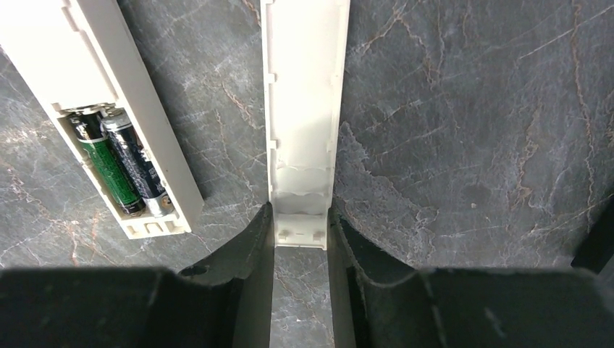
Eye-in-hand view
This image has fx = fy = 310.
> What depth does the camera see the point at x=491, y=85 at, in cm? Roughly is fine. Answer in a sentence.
In this image, the depth of the point at x=491, y=85 is roughly 12 cm.
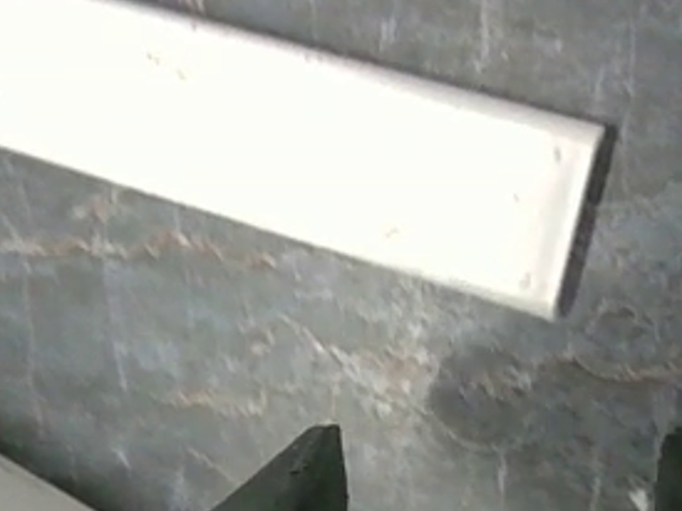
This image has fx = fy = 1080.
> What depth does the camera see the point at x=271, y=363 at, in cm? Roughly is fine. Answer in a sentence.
In this image, the depth of the point at x=271, y=363 is roughly 18 cm.
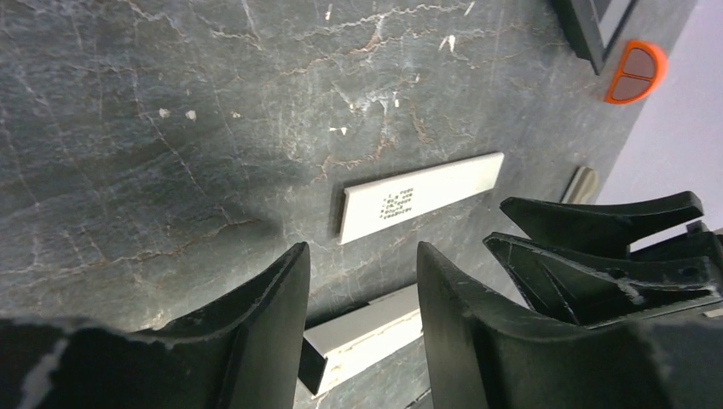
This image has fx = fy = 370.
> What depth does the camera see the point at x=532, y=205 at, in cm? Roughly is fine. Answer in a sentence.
In this image, the depth of the point at x=532, y=205 is roughly 28 cm.
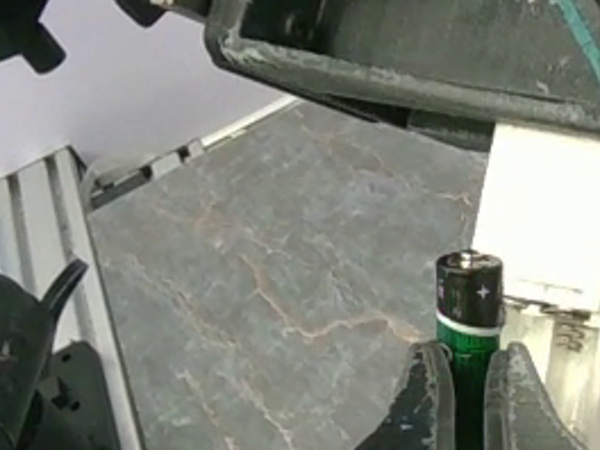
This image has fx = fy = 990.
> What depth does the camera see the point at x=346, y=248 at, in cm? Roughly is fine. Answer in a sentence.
In this image, the depth of the point at x=346, y=248 is roughly 58 cm.
